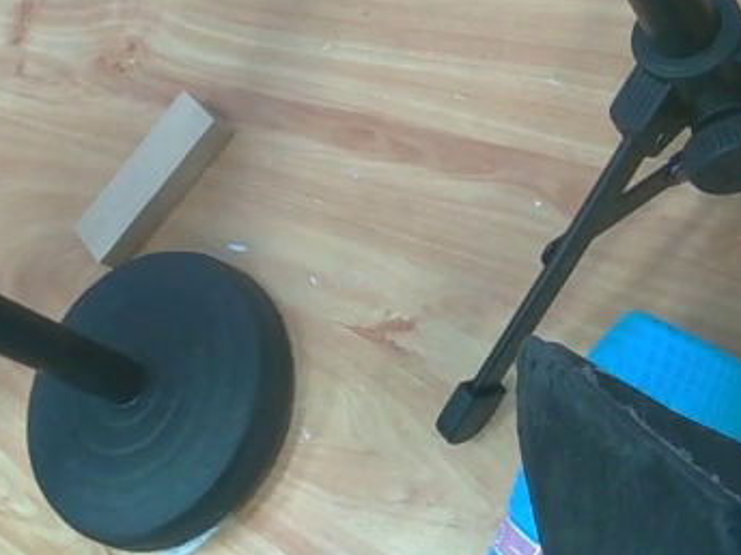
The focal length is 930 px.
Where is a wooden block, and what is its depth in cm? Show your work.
Position in the image: (186, 140)
Endpoints: (94, 255), (208, 111)
Size in the image = sqrt((208 - 94)^2 + (255 - 111)^2) = 184 px
Physical size ≈ 7.5 cm
Distance from the camera = focal length * physical size / size in the image = 930 * 7.5 / 184 = 37.9 cm
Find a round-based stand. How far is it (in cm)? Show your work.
Position in the image: (147, 467)
Endpoints: (101, 541), (225, 266)
Size in the image = sqrt((225 - 101)^2 + (541 - 266)^2) = 302 px
Physical size ≈ 10.5 cm
Distance from the camera = focal length * physical size / size in the image = 930 * 10.5 / 302 = 32.3 cm
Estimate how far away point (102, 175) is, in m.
0.410
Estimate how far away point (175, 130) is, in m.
0.371
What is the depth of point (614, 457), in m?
0.102
